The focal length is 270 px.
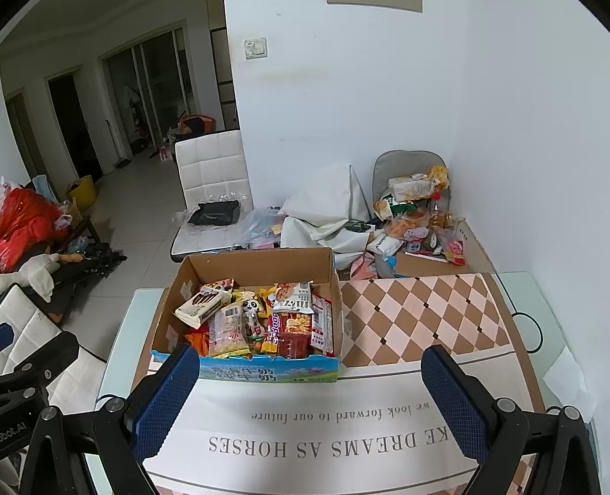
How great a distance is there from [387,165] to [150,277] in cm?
156.1

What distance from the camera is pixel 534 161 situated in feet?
2.02

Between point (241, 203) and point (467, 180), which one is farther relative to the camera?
point (241, 203)

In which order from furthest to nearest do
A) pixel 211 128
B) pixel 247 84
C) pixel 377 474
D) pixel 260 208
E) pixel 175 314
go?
pixel 211 128, pixel 260 208, pixel 247 84, pixel 175 314, pixel 377 474

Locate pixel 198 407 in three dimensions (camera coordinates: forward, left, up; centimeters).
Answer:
(46.0, 22.3, -32.4)

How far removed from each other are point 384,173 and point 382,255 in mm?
383

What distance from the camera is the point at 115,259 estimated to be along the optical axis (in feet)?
5.48

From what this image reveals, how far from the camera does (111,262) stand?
1623mm

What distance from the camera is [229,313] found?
555mm

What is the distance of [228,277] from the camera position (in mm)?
677

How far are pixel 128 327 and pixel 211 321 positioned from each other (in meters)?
0.21

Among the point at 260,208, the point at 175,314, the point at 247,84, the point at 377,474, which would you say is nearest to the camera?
the point at 377,474

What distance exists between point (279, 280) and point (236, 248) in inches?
26.22

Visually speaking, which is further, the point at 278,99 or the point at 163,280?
the point at 163,280

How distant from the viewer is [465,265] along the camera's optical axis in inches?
42.88

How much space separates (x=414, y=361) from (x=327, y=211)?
0.79 metres

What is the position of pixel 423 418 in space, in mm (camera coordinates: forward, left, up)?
(417, -230, -328)

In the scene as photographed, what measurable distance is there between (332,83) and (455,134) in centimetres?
61.9

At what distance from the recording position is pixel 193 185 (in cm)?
138.9

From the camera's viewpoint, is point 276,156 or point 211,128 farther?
point 211,128

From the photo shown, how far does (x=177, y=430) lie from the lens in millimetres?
417

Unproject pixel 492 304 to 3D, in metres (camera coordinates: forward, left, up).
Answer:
(0.599, -0.507, -0.146)

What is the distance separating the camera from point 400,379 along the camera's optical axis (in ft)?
1.60
